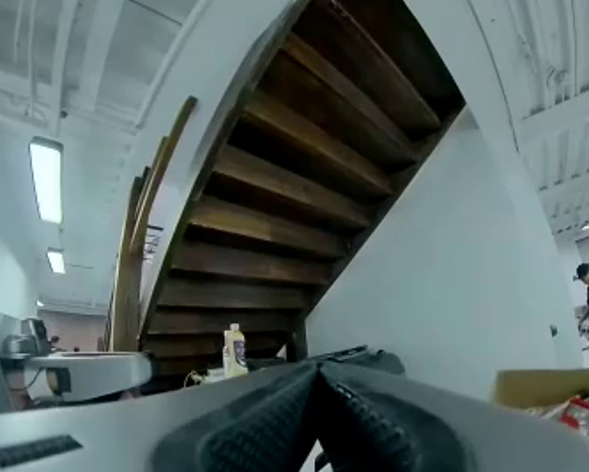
Between the surface at x=140, y=159 and the surface at x=558, y=234, the distance is 7.5 m.
The depth of the surface at x=105, y=98 is 1.4 m.
In this image, the depth of the surface at x=161, y=349 is roughly 1.7 m.
